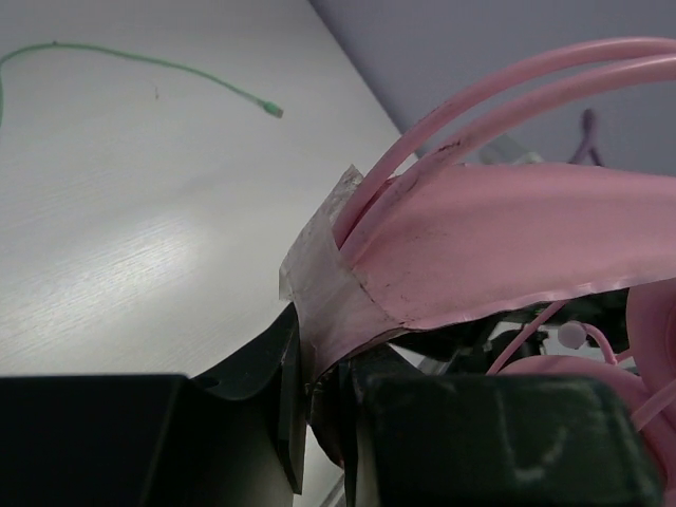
Next, the distance between the spot at [491, 29] and the spot at [74, 260]. Report lengths in inches. Answer in JSON.
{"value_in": 28}
Find the distance between the spot at [491, 29] and the camera. Report lengths in inches. Answer in JSON.
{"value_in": 27}
Find out if the spot at [644, 183] is farther than 8.9 inches from the camera
Answer in JSON.
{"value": false}
Distance of the spot at [70, 148] from the lens? Report lengths in inches. Answer in JSON.
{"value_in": 17}
Compare the depth of the spot at [29, 395] and the spot at [345, 198]; which is closer to the camera? Answer in JSON.
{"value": "spot at [29, 395]"}
How much distance separates the camera from the spot at [74, 260]? Report lengths in inches. Answer in JSON.
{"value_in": 16}
Work out how far the spot at [187, 265] is from the camera's viewpoint. Report lengths in inches. Answer in JSON.
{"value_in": 18}
